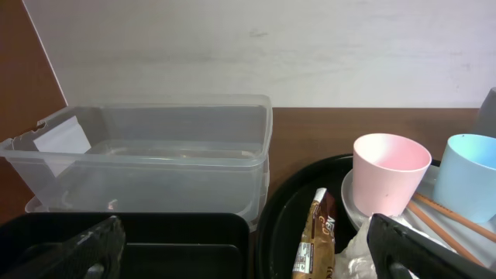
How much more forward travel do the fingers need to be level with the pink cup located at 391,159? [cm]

18.9

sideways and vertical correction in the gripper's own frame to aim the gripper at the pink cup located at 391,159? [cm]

right: 17.2 / down: 8.0

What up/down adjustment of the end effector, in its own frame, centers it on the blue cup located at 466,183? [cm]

down: 8.6

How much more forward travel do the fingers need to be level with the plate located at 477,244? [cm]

12.2

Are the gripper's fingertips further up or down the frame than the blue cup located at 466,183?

down

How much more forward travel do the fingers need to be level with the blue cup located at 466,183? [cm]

14.8

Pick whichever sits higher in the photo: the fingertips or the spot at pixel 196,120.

the spot at pixel 196,120

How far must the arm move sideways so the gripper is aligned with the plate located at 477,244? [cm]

right: 24.7

